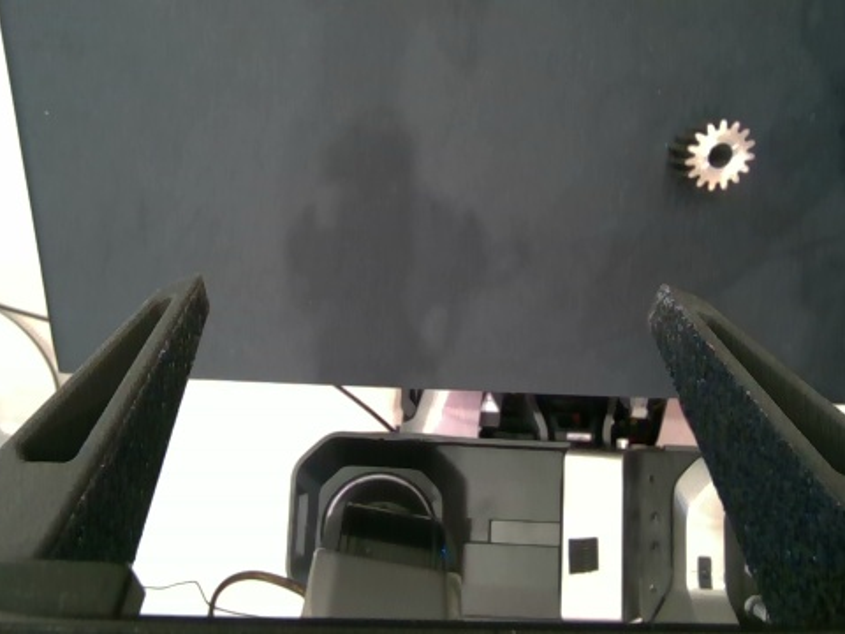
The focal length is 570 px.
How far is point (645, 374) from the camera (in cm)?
42.7
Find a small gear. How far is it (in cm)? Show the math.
Pixel: (712, 155)
Endpoints: (704, 133), (729, 181)
Span in pixels = √((729 − 704)² + (181 − 133)²) = 54 px
True span ≈ 3.5 cm
Depth = focal length × true span ÷ span in pixels = 570 × 3.5 ÷ 54 = 36.9 cm
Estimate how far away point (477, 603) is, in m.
0.487
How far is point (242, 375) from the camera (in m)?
0.431
